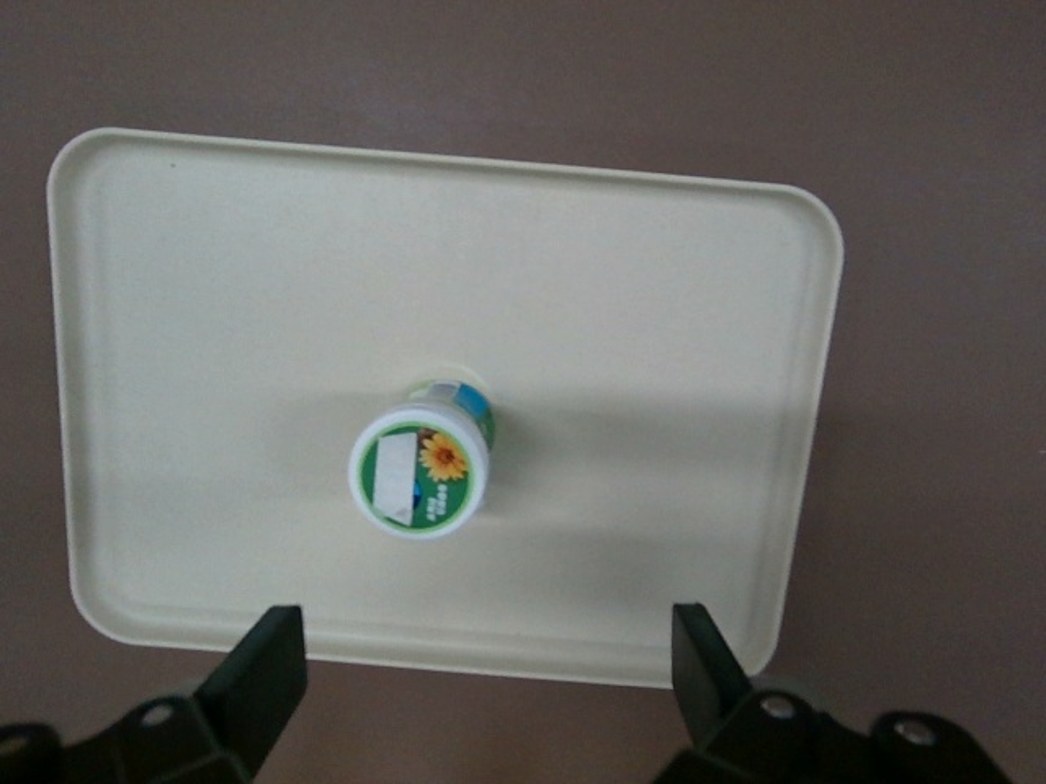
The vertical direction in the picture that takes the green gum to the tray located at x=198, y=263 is up.
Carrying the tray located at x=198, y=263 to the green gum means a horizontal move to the right in the frame.
